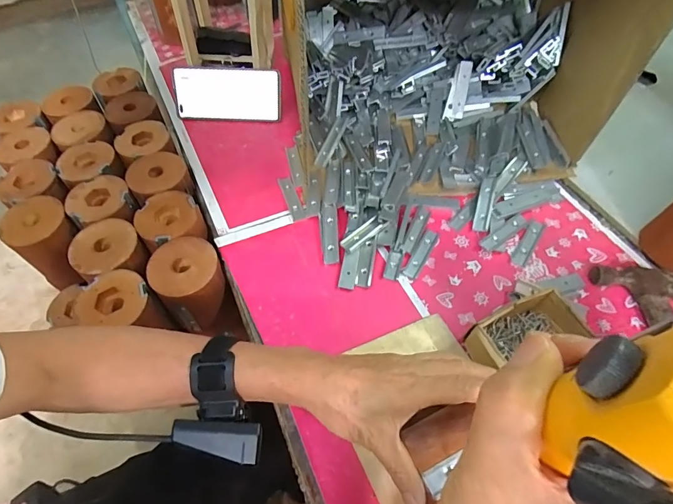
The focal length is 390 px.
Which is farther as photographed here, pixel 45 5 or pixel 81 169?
pixel 45 5

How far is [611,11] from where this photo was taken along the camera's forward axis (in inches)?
19.49

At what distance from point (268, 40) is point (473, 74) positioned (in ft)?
1.052

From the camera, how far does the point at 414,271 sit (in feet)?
1.557

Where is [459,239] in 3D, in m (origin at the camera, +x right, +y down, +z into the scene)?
(0.152, -0.015, 0.508)

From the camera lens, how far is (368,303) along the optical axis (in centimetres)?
45.2

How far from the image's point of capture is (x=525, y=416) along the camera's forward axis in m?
0.137

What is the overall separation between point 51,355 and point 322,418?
0.697 ft

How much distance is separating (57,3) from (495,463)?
2.604 m

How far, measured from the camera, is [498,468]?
0.140m

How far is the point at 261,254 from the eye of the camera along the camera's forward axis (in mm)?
480

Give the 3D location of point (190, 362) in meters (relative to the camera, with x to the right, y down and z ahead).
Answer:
(-0.117, 0.088, 0.305)

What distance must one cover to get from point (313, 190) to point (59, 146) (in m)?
0.380

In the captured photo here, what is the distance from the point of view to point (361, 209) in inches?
20.15

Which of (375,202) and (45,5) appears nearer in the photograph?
(375,202)

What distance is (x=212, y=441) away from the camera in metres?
0.297

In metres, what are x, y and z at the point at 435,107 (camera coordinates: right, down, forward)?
(0.151, -0.222, 0.623)

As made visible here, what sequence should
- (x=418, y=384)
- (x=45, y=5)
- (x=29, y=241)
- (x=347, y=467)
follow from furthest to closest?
(x=45, y=5)
(x=29, y=241)
(x=347, y=467)
(x=418, y=384)

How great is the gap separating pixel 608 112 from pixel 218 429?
1.785 ft

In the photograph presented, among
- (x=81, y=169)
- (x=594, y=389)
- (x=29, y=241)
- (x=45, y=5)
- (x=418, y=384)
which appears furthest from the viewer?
(x=45, y=5)

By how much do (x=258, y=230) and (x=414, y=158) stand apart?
0.241 metres

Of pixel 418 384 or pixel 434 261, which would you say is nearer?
pixel 418 384

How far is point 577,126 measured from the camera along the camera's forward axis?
0.532m
